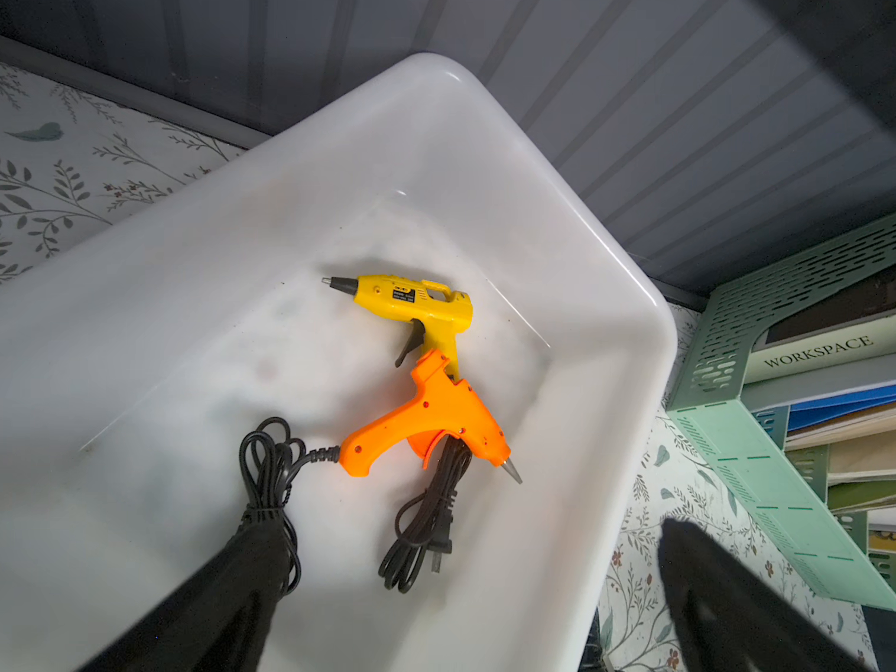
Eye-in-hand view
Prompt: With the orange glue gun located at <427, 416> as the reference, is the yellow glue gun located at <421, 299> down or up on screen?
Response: Up

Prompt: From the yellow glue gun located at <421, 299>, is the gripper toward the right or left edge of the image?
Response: Right

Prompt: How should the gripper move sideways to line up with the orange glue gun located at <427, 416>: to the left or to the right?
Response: Left

